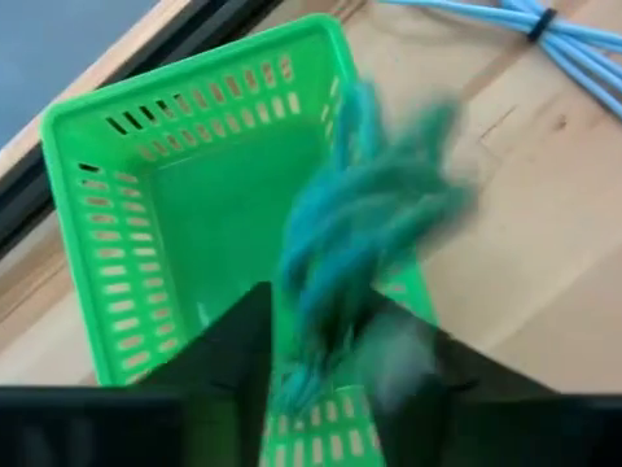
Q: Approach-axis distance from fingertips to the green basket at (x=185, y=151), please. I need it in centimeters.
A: 10.6 centimeters
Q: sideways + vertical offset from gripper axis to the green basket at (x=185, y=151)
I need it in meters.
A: 0.052 meters to the left, 0.026 meters up
